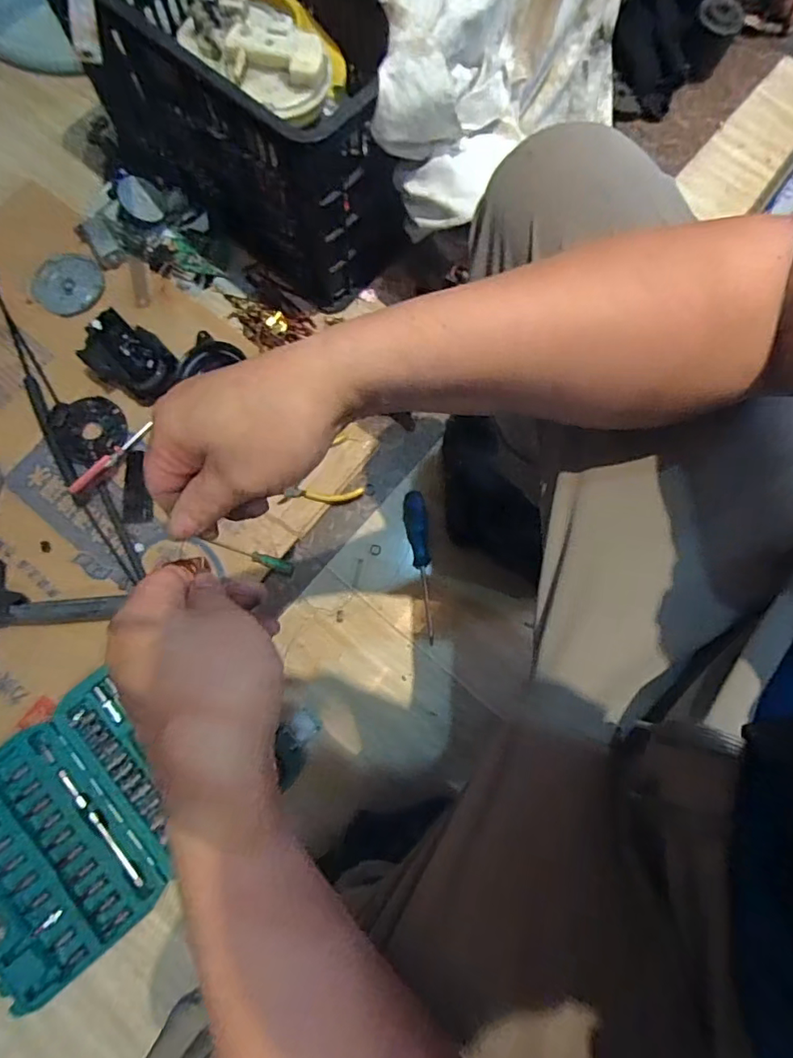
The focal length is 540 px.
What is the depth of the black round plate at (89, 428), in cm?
72.7
